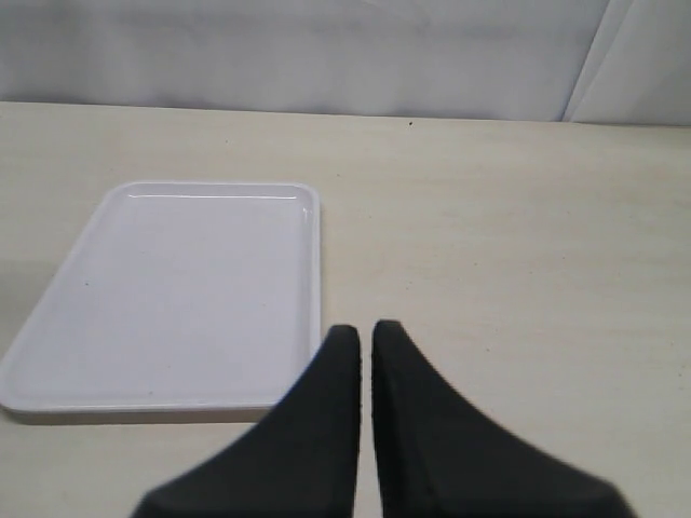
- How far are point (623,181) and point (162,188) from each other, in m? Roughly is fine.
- roughly 0.47 m
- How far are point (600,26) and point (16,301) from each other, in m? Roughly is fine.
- roughly 0.64 m
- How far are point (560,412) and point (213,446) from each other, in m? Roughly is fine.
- roughly 0.21 m
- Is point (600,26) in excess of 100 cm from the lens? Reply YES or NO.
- NO
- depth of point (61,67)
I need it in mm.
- roughly 675 mm
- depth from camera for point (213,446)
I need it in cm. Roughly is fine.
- roughly 30 cm
